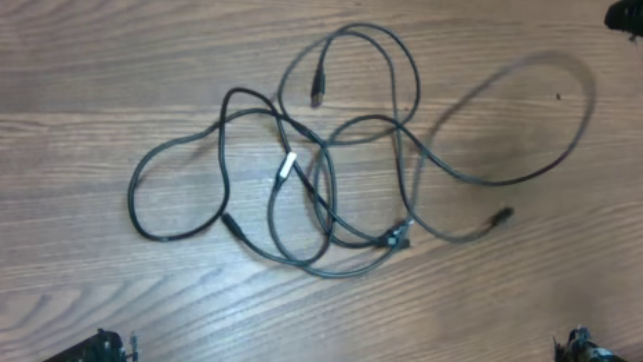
Next, the distance between pixel (42, 22) and pixel (104, 90). Use mm. Answer: 85 millimetres.
Is pixel (6, 256) further back in the scene than pixel (104, 90)? (yes/no) Answer: No.
For this image, determine the depth of pixel (622, 127). Use mm. Answer: 644 millimetres.
Relative to the camera, is pixel (42, 22) farther off than pixel (476, 253)? (yes/no) Answer: No.
What is the depth value of pixel (279, 260) (mm)? Answer: 437 millimetres.
what is distance between pixel (476, 253) and pixel (279, 260)
Use mm. Answer: 232 millimetres.
